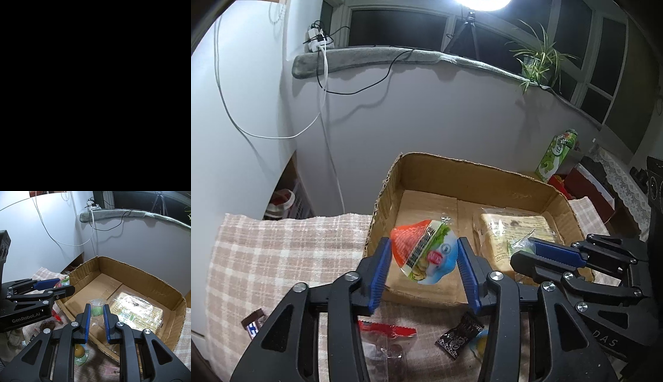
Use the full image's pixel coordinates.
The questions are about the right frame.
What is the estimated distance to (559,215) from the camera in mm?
228

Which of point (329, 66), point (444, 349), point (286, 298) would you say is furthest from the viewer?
point (329, 66)

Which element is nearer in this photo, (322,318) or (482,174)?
(322,318)

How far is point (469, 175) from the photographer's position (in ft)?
0.799

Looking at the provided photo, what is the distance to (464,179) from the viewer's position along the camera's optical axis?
0.247m

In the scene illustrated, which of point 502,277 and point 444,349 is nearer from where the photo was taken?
point 502,277

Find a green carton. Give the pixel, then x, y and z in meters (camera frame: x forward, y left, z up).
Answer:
[557, 153], at (0.700, -0.657, 0.208)

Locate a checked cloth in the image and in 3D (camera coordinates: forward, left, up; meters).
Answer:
(279, 241), at (0.171, 0.182, -0.058)

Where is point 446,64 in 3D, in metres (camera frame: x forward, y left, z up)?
(0.430, -0.069, 0.388)

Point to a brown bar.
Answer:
[253,320]

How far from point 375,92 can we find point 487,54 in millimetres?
400

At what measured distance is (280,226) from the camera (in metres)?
0.185

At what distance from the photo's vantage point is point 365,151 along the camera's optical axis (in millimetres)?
595

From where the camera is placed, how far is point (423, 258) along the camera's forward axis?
10.9cm

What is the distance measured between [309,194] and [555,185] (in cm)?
113.1

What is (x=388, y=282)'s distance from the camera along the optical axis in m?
0.168

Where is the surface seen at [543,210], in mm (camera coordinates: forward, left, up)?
(266, -209, -25)

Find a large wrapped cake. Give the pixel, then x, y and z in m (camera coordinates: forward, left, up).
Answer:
(513, 235), at (0.187, -0.102, -0.046)

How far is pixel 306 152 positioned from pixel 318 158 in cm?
5.5

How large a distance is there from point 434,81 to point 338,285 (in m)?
0.557

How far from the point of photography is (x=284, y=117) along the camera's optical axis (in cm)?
39.8

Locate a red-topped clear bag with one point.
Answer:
(385, 332)

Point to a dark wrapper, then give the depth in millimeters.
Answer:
(457, 332), 136 millimeters
